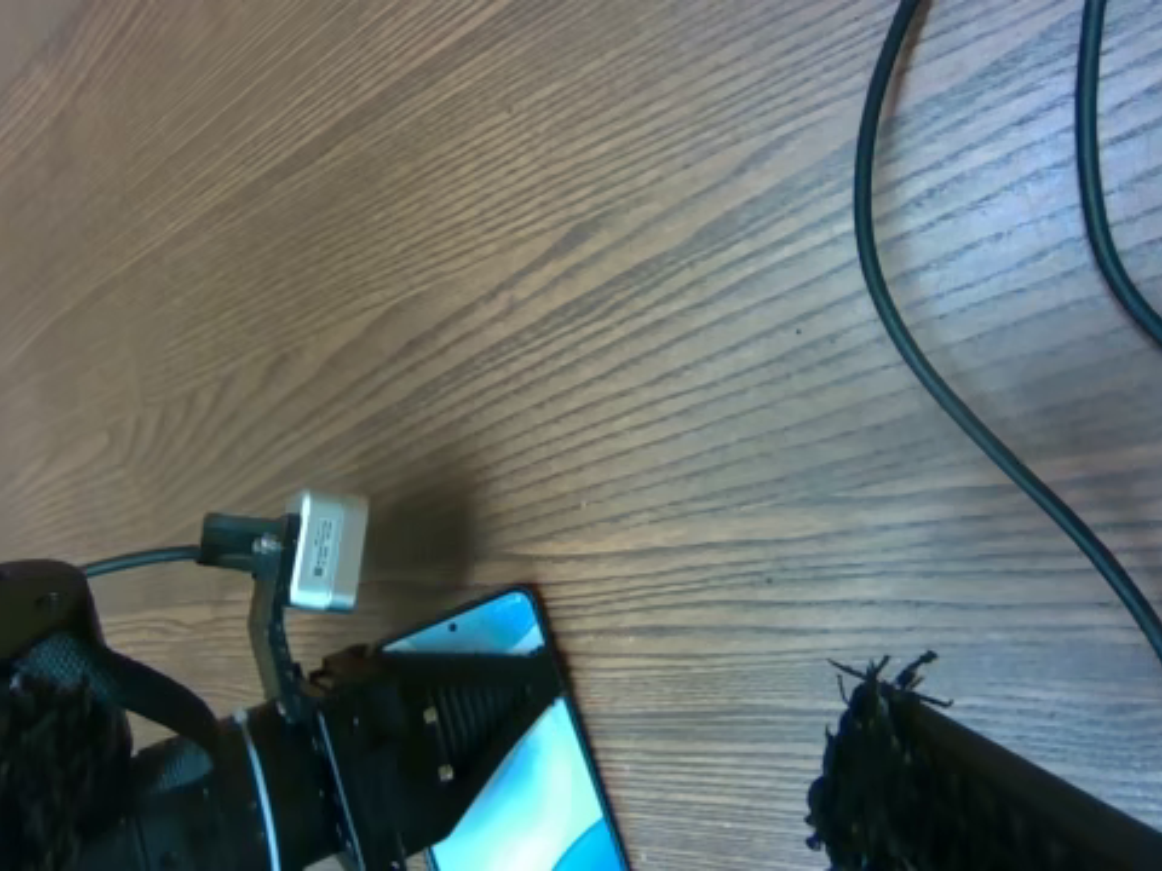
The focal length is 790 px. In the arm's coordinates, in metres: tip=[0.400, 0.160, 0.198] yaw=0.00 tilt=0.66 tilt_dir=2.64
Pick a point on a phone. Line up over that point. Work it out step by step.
Phone: at (536, 826)
Spot straight below the gripper: (817, 470)
Error right in the picture ≈ -0.090 m
Error up in the picture ≈ -0.148 m
Picture right, in the arm's axes = (cos(yaw), sin(yaw)) = (cos(0.00), sin(0.00)) = (1.000, 0.000)
Picture up, in the arm's axes = (-sin(yaw), cos(yaw)) = (0.000, 1.000)
Move = error right × picture right + error up × picture up = -0.090 × (1.000, 0.000) + (-0.148) × (0.000, 1.000) = (-0.090, -0.148) m
Target = tip + move = (0.400, 0.160) + (-0.090, -0.148) = (0.310, 0.012) m
Distance to move = √((-0.090)² + (-0.148)²) = 0.173 m
Already lined up (within 0.02 m)? 0.173 ≥ 0.02, so no
